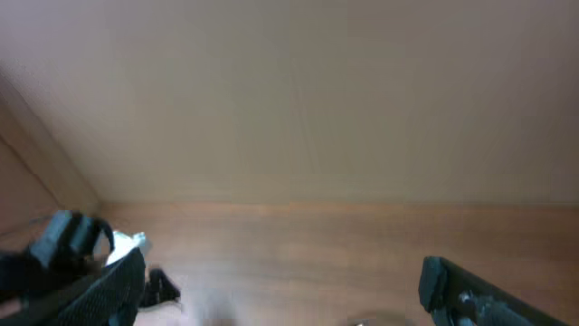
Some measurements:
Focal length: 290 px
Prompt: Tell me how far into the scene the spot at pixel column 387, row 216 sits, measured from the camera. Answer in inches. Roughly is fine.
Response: 27 inches

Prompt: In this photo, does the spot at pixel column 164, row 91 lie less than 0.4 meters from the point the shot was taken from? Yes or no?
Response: no

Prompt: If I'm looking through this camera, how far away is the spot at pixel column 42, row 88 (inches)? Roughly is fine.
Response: 31 inches

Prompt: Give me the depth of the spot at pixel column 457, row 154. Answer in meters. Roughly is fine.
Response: 0.59 meters

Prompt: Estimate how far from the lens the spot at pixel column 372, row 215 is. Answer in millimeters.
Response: 706 millimeters

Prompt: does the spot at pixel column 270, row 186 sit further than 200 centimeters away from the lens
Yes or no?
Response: no

